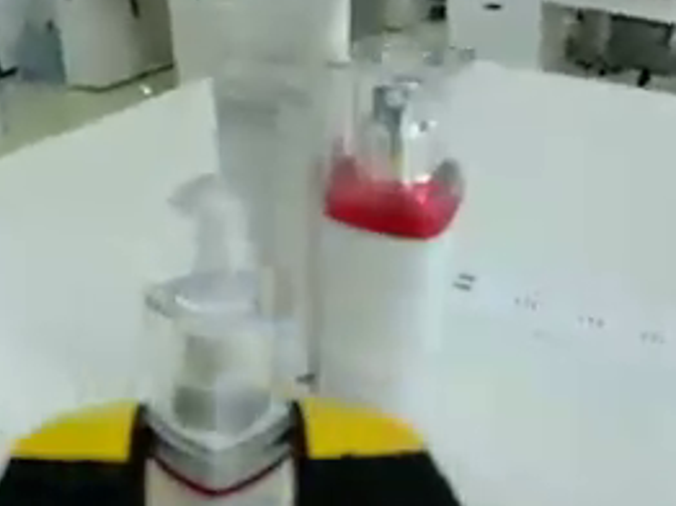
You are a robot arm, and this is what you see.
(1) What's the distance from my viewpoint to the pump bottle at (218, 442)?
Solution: 3.8in.
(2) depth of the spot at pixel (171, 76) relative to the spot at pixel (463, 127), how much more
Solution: 112.4in.
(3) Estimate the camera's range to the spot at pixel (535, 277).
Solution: 13.3in.
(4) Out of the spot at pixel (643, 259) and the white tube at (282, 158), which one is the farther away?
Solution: The spot at pixel (643, 259).
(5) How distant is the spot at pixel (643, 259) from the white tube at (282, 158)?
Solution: 12.1in.
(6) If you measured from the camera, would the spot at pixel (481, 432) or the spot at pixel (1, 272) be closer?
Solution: The spot at pixel (481, 432).
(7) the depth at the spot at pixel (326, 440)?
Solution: 4.0in.
